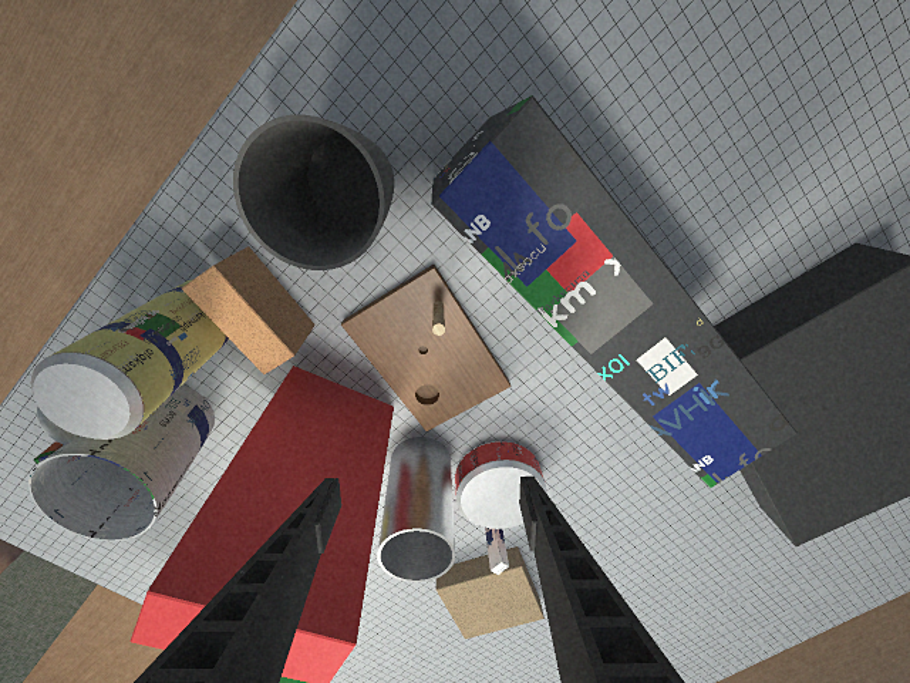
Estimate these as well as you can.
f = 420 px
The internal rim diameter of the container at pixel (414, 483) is 5.4 cm.
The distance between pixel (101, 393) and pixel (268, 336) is 9.4 cm.
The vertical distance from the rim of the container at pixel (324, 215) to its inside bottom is 10.2 cm.
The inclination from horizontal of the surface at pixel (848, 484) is 0°.
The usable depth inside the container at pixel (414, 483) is 10.1 cm.
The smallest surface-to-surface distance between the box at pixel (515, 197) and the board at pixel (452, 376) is 4.4 cm.
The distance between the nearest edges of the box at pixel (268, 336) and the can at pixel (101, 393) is 0.6 cm.
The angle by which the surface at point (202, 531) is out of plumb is 0°.
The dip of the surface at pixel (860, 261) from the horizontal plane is 90°.
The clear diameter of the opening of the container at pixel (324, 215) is 6.6 cm.
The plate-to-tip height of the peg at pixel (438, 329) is 4.6 cm.
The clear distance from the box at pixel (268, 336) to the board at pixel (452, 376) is 2.4 cm.
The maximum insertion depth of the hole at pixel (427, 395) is 1.1 cm.
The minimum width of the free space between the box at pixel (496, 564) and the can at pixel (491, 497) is 1.7 cm.
